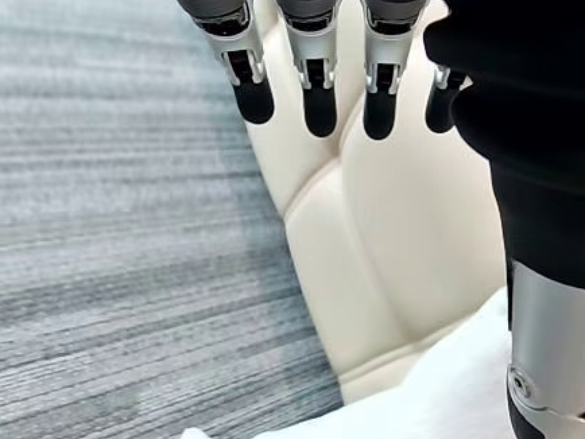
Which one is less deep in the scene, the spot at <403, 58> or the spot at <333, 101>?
the spot at <403, 58>
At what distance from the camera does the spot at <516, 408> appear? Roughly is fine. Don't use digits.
seven centimetres
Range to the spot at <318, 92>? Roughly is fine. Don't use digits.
eighteen centimetres
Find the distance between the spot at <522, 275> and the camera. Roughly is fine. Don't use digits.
six centimetres
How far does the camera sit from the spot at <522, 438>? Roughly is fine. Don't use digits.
seven centimetres
